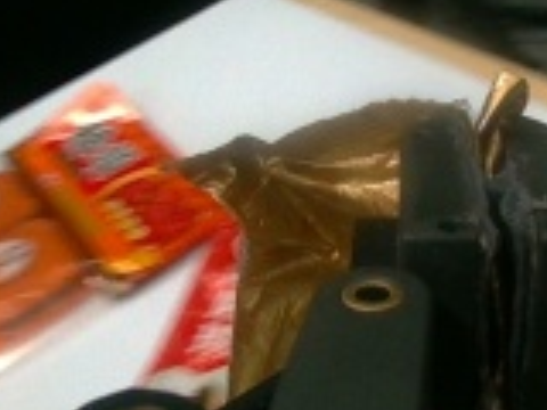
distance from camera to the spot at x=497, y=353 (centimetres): 8.2
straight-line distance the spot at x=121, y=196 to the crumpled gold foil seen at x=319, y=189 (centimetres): 40.1
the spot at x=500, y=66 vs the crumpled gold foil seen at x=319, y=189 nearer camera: crumpled gold foil seen at x=319, y=189
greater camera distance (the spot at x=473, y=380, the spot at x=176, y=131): spot at x=176, y=131
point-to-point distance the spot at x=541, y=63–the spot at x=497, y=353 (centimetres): 157.5
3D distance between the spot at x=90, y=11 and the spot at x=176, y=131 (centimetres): 86.9
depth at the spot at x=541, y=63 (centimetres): 152.2
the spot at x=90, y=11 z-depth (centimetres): 133.1
